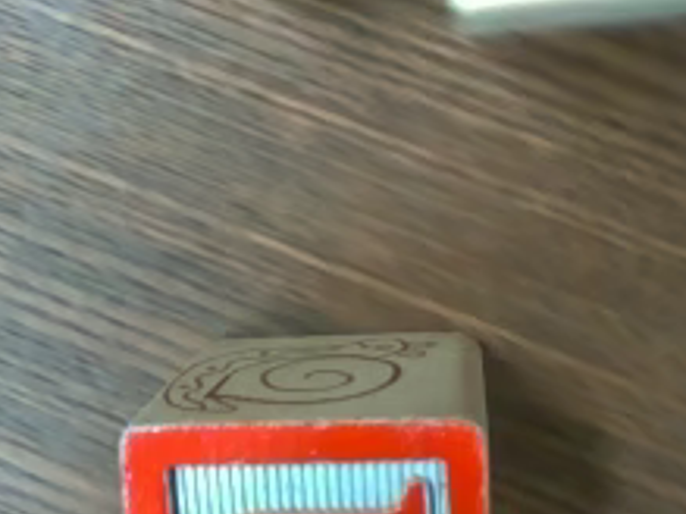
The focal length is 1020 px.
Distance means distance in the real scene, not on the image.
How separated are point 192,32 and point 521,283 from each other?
44 millimetres

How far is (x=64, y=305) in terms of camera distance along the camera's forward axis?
11.5cm

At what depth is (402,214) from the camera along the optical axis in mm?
108

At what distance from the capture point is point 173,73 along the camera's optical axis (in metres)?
0.109

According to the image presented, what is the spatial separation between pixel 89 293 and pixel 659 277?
62 mm

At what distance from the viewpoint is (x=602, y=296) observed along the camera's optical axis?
10.6 cm

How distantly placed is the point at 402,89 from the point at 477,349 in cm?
2.8

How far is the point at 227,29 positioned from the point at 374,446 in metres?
0.050

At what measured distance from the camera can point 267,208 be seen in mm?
110

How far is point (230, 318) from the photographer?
11.2cm

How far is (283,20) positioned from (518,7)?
0.124 ft

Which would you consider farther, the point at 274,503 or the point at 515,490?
the point at 515,490

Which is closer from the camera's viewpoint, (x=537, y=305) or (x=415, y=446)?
(x=415, y=446)

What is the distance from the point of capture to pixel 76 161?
0.112 metres

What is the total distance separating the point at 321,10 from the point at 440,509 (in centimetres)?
5.3

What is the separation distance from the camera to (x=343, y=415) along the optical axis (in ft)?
0.270

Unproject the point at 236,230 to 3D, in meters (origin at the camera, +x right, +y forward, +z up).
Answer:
(-0.012, 0.111, 0.003)

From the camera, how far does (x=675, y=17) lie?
0.331ft

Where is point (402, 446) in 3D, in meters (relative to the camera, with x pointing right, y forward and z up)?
(0.005, 0.080, -0.015)

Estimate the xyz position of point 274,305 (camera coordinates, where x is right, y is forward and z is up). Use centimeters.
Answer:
(-0.8, 11.1, -0.5)

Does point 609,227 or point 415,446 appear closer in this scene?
point 415,446
